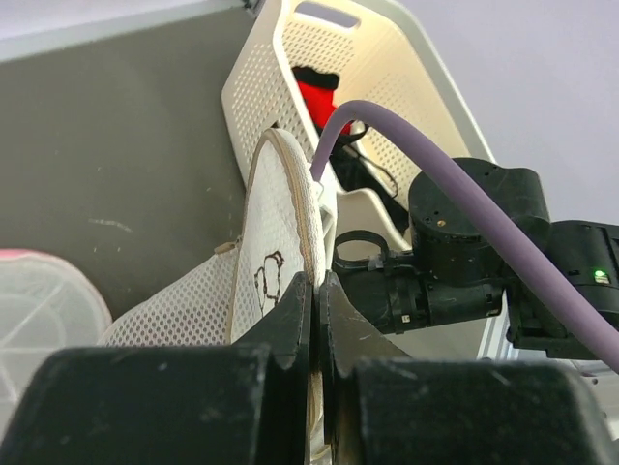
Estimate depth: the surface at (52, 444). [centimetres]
The surface at (52, 444) sits about 2.9cm away.
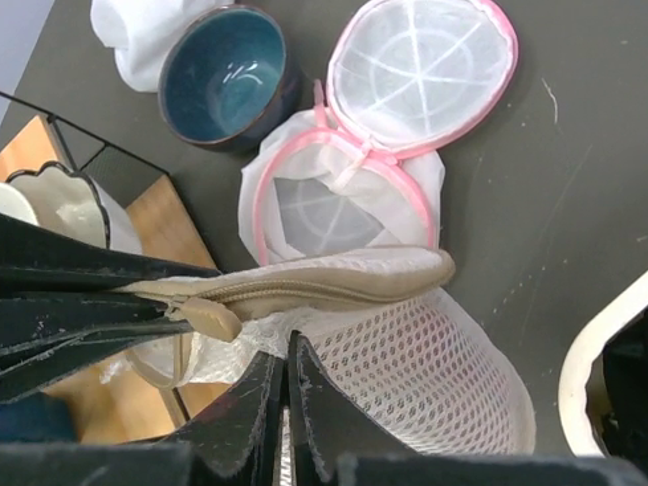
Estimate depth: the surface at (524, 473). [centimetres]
The surface at (524, 473) sits about 3.3cm away.
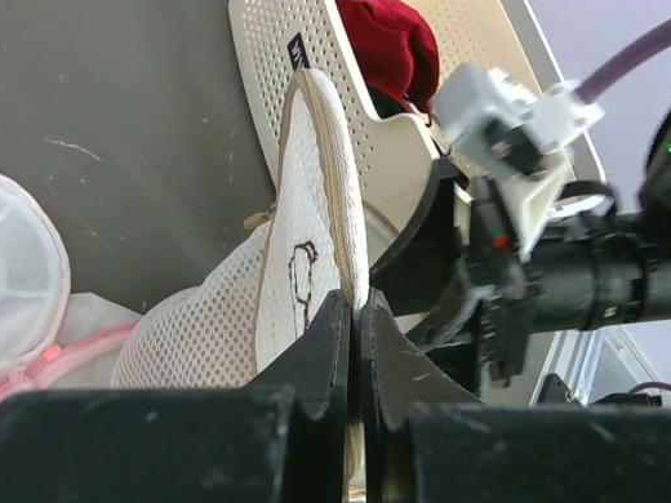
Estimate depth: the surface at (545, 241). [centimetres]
The surface at (545, 241) sits about 23.8cm away.
